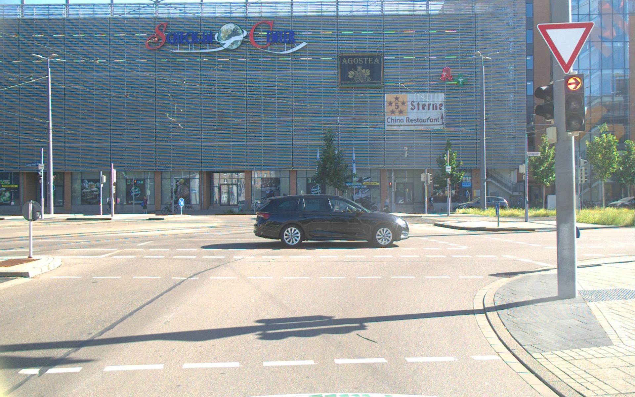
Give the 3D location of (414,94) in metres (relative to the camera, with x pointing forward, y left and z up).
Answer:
(62.37, -10.70, 11.25)

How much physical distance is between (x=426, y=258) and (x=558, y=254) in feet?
12.7

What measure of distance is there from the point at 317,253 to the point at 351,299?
5.94 metres

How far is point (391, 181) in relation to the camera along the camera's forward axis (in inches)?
2155

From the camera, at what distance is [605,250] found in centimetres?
1482

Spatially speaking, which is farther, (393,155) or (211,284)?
(393,155)

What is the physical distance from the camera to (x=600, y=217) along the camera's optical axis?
26.0 m

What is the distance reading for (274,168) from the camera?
62.6 metres

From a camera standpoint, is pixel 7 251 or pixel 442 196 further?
pixel 442 196

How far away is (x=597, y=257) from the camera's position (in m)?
13.4

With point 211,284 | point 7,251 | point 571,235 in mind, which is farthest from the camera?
point 571,235

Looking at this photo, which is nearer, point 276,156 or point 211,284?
point 211,284

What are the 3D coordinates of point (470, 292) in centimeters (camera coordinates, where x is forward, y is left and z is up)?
(881, -244, -153)

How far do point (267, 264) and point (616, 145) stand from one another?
135 feet

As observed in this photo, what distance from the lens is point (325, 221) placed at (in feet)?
50.2

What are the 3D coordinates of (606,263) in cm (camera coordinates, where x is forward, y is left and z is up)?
(1196, -636, -146)

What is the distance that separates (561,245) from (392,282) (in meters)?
8.78

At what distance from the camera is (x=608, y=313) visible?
6.80 m

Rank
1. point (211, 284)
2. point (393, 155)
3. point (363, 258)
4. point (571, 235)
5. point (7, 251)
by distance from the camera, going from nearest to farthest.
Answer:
1. point (211, 284)
2. point (363, 258)
3. point (7, 251)
4. point (571, 235)
5. point (393, 155)

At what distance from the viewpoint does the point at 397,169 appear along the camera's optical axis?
65140 mm

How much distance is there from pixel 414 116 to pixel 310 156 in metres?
13.0

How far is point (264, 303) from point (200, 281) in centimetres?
245

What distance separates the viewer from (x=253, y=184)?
6322 cm
